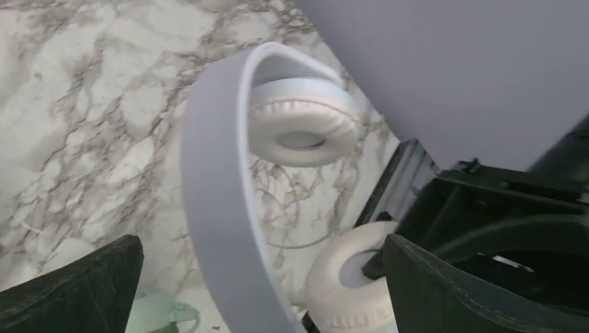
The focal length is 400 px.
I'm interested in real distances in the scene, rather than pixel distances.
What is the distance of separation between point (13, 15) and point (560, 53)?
0.73 m

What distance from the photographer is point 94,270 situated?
0.347 feet

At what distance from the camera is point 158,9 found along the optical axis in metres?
0.54

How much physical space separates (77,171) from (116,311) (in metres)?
0.33

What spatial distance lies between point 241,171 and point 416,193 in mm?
688

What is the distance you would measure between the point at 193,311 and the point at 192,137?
0.833 feet

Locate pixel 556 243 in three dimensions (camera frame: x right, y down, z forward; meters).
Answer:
(0.128, 0.038, 0.197)

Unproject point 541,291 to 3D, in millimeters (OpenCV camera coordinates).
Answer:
(143, 73, 232)

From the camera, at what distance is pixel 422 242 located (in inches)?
9.36

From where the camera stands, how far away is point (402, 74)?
0.77 m

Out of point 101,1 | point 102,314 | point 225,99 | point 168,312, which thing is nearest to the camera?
point 102,314

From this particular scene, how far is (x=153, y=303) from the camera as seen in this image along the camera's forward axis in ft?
1.04

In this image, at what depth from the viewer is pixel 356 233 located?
270 mm

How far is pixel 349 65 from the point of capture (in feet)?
2.55

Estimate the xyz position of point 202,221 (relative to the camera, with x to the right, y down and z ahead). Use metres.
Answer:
(-0.036, 0.022, 0.156)

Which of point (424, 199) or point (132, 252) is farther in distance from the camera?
point (424, 199)

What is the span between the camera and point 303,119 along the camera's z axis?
8.77 inches

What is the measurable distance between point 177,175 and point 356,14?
1.503 feet

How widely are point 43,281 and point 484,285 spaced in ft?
0.35

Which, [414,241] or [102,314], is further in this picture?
[414,241]

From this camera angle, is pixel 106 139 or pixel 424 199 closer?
pixel 424 199

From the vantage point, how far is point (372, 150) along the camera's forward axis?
743mm

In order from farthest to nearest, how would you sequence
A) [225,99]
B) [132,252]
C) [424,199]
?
[424,199]
[225,99]
[132,252]
